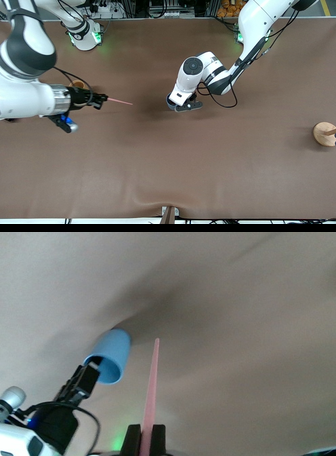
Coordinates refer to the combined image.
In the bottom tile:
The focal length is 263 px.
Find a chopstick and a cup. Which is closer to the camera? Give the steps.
Chopstick: at (150, 382), depth ≈ 21.9 cm
Cup: at (109, 355), depth ≈ 49.7 cm
Depths: 21.9 < 49.7
Closer: chopstick
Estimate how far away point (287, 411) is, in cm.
68.4
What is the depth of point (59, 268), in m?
0.491
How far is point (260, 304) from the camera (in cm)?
48.5
